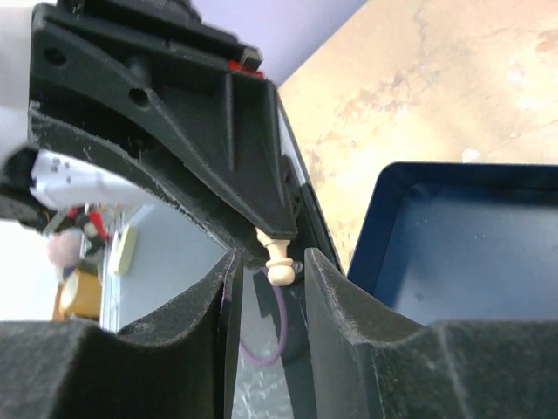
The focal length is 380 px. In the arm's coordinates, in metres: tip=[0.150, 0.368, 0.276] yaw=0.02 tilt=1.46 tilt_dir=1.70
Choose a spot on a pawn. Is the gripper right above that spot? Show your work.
Pawn: pixel (282, 275)
Going straight down, the gripper lands at: (286, 259)
Offset right in the picture ≈ -0.006 m
Offset up in the picture ≈ -0.004 m
Picture right, in the arm's axes = (cos(yaw), sin(yaw)) = (cos(0.02), sin(0.02)) = (1.000, 0.020)
Picture up, in the arm's axes = (-sin(yaw), cos(yaw)) = (-0.020, 1.000)
Move = offset right × picture right + offset up × picture up = -0.006 × (1.000, 0.020) + (-0.004) × (-0.020, 1.000) = (-0.006, -0.004) m
Goal = tip + move = (0.150, 0.368) + (-0.006, -0.004) = (0.144, 0.364) m
Distance to move = √((-0.006)² + (-0.004)²) = 0.007 m
Lined up (within 0.02 m)? 0.007 < 0.02, so yes
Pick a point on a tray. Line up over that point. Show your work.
Tray: pixel (486, 239)
Going straight down, the gripper lands at: (286, 259)
Offset right in the picture ≈ 0.021 m
Offset up in the picture ≈ 0.091 m
Picture right, in the arm's axes = (cos(yaw), sin(yaw)) = (cos(0.02), sin(0.02)) = (1.000, 0.020)
Picture up, in the arm's axes = (-sin(yaw), cos(yaw)) = (-0.020, 1.000)
Move = offset right × picture right + offset up × picture up = 0.021 × (1.000, 0.020) + 0.091 × (-0.020, 1.000) = (0.019, 0.091) m
Goal = tip + move = (0.150, 0.368) + (0.019, 0.091) = (0.169, 0.459) m
Distance to move = √(0.019² + 0.091²) = 0.093 m
Lined up before moving (within 0.02 m)? 0.093 ≥ 0.02, so no
